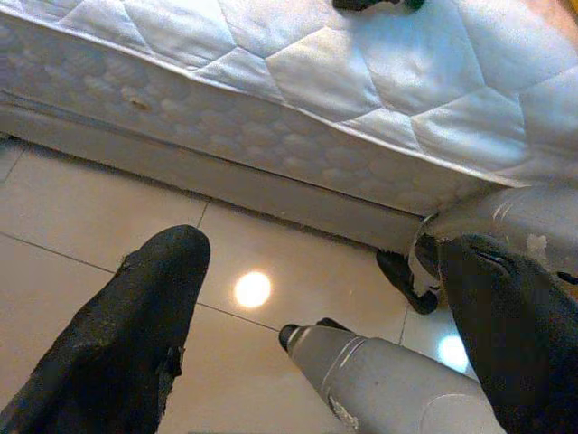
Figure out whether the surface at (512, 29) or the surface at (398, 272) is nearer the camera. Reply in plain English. The surface at (512, 29), I think.
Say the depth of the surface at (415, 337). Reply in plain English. It's 84 centimetres away.
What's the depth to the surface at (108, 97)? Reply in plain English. Somewhere near 61 centimetres.
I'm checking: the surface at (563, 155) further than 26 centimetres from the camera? Yep
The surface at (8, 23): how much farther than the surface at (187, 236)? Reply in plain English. Around 42 centimetres, I think.
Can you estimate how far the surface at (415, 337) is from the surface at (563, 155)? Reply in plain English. About 55 centimetres.
